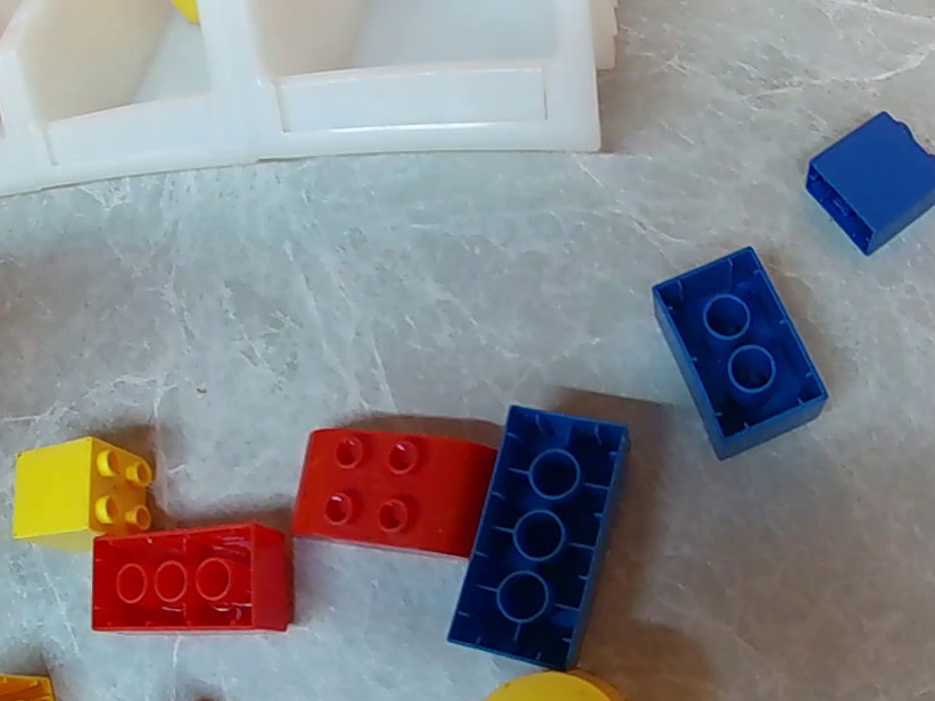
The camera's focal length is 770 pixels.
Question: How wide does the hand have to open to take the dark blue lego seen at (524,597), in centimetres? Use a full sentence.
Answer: The span of the dark blue lego seen at (524,597) from edge to edge is 3.3cm.

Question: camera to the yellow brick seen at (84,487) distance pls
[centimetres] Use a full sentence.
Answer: The camera sees the yellow brick seen at (84,487) at a depth of 23.5cm.

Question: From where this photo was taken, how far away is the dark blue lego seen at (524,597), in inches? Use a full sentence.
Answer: The dark blue lego seen at (524,597) lies at roughly 7.4in from the camera.

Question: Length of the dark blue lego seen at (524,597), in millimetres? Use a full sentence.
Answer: The physical length of the dark blue lego seen at (524,597) comes to roughly 64mm.

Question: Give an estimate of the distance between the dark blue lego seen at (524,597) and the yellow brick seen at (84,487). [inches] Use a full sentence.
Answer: The actual distance between the dark blue lego seen at (524,597) and the yellow brick seen at (84,487) is close to 5.6in.

